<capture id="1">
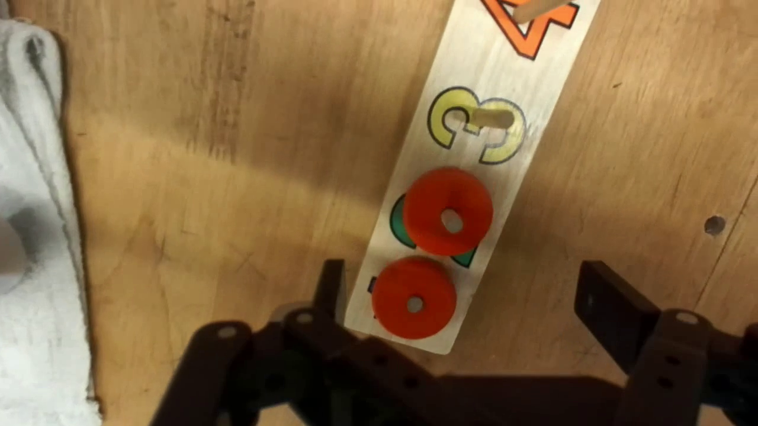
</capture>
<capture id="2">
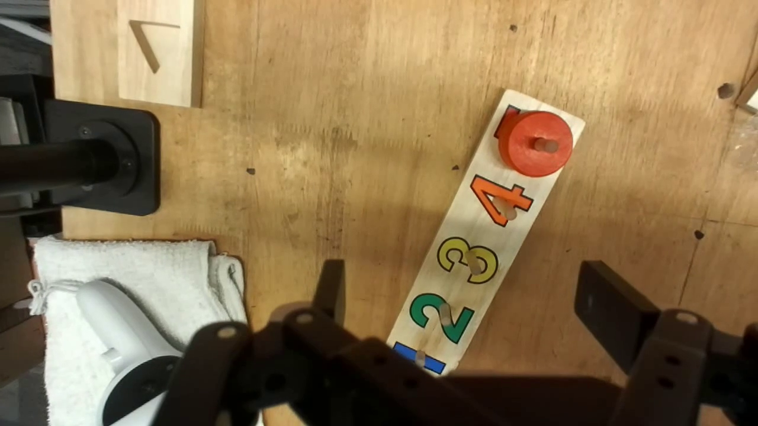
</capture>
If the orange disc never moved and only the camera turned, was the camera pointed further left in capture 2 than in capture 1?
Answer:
Yes
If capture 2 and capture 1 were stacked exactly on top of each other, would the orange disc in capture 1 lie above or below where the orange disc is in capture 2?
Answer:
Below
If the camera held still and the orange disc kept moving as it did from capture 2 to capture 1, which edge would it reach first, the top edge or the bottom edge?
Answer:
The bottom edge
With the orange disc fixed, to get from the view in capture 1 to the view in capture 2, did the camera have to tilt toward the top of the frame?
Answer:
No
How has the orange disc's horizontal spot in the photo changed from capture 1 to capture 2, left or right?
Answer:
Right
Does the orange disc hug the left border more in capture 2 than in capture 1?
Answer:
No
